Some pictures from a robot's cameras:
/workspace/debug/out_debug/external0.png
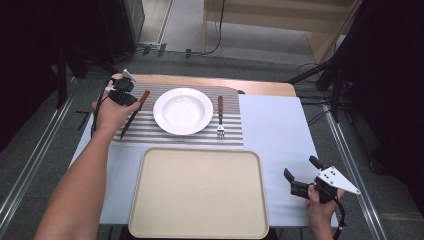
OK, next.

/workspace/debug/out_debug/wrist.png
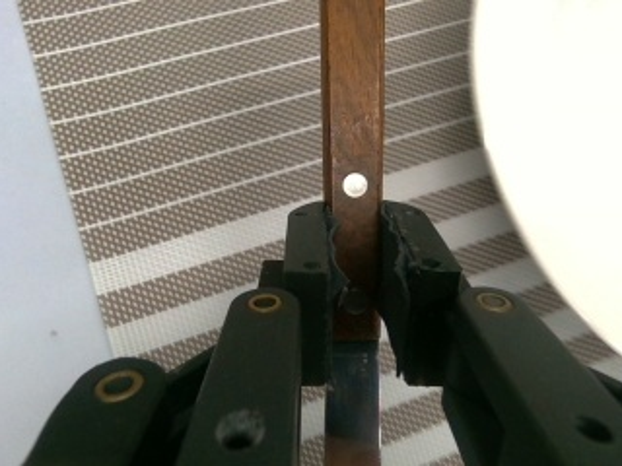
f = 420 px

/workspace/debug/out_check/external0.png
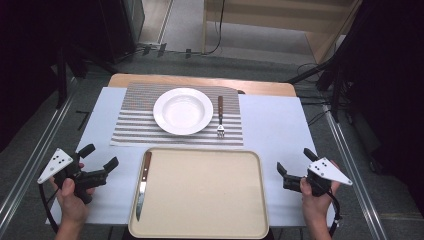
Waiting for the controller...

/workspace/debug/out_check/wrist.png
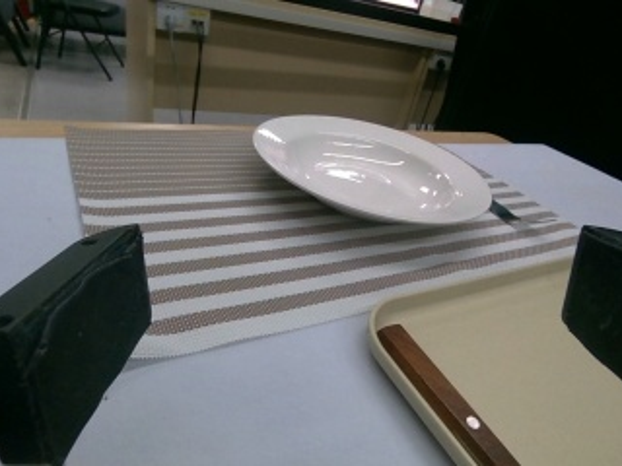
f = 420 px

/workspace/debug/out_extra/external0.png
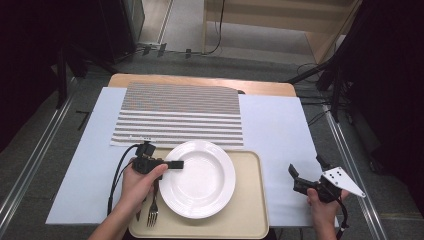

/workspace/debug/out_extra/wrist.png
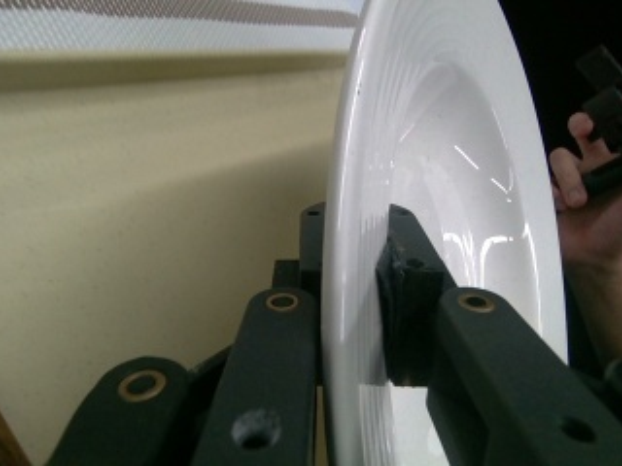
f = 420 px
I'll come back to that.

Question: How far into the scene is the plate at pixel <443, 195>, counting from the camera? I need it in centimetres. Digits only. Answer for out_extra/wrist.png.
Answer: 18.1

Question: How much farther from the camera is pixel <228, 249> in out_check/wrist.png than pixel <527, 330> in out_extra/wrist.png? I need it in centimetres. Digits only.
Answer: 20.9

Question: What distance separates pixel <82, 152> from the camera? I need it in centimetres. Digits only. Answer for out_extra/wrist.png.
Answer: 11.1

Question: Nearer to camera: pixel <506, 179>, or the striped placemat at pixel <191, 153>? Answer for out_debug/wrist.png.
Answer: pixel <506, 179>

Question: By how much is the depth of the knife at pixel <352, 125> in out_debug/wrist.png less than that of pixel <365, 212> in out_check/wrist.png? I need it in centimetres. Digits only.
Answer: 19.9

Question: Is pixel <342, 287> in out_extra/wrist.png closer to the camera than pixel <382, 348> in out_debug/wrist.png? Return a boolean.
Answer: True

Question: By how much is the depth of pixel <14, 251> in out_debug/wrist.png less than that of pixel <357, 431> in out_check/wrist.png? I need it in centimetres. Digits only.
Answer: 3.9

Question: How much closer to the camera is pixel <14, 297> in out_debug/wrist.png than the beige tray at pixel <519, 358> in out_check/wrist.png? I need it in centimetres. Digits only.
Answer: 10.0

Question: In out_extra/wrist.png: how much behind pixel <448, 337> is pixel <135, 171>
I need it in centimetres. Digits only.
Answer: 5.2

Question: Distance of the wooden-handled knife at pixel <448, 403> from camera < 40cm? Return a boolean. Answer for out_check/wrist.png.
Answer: True

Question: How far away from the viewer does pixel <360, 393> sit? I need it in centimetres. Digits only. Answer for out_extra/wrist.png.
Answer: 7.1

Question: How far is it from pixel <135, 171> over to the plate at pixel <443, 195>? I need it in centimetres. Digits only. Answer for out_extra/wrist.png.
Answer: 12.3

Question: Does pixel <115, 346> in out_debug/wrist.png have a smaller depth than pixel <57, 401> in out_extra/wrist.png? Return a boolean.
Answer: False

